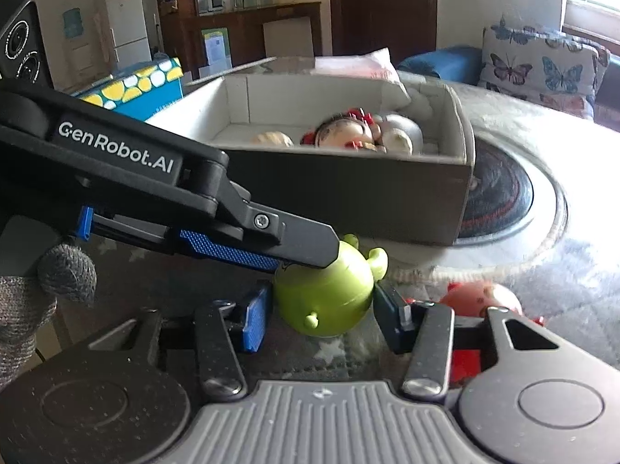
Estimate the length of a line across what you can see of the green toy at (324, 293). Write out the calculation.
Actual size ~ 5.1 cm
Opposite edges: (280, 313), (387, 265)
Size in pixels = sqrt((387 - 280)**2 + (313 - 265)**2) = 117 px
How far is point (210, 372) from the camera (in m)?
0.061
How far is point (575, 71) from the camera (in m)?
1.141
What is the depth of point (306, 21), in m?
2.460
